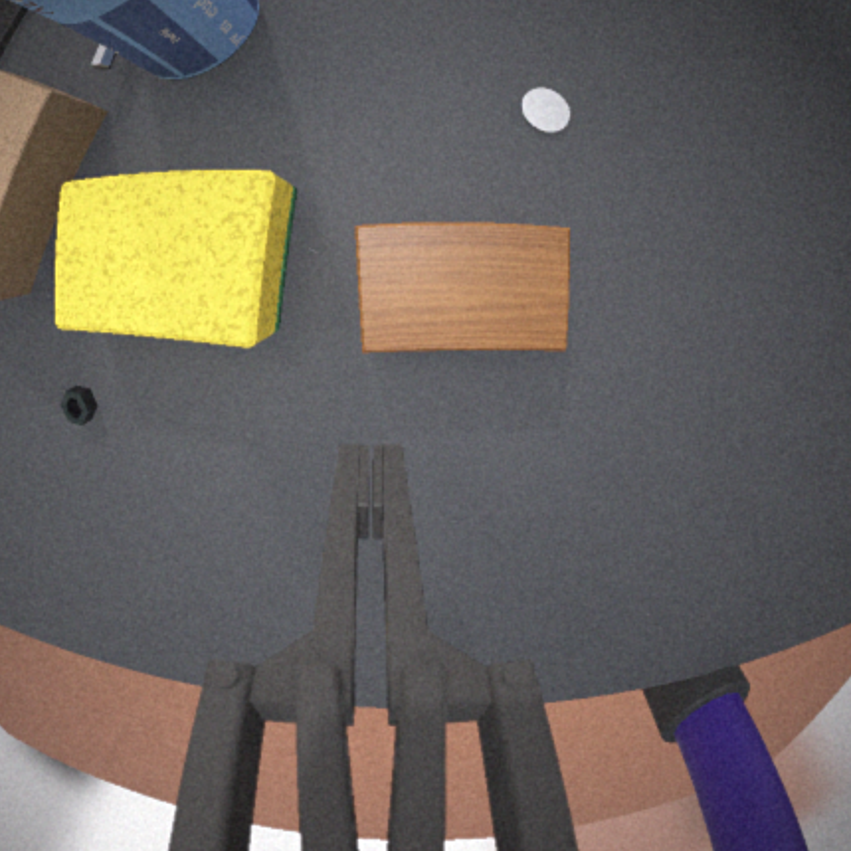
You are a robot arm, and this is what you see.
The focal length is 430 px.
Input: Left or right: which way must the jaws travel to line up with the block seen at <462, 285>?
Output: Right.
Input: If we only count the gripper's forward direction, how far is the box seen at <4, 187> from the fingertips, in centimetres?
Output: 5.2 centimetres.
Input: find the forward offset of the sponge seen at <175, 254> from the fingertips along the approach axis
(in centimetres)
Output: 4.4 centimetres.
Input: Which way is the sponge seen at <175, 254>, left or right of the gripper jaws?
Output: Left.
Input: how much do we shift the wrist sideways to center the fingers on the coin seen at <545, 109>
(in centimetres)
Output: 6.3 centimetres to the right.
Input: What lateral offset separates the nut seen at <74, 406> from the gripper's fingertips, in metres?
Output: 0.144 metres to the left.
